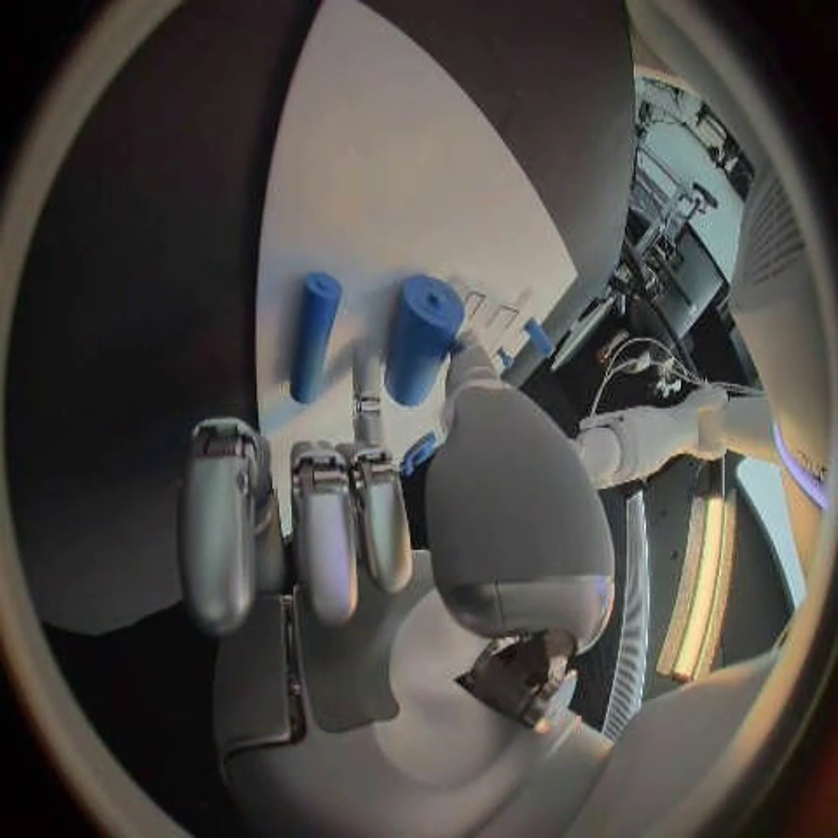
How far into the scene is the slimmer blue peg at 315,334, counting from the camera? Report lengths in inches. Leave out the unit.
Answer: 3.1
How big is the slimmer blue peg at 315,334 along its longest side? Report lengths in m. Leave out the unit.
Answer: 0.048
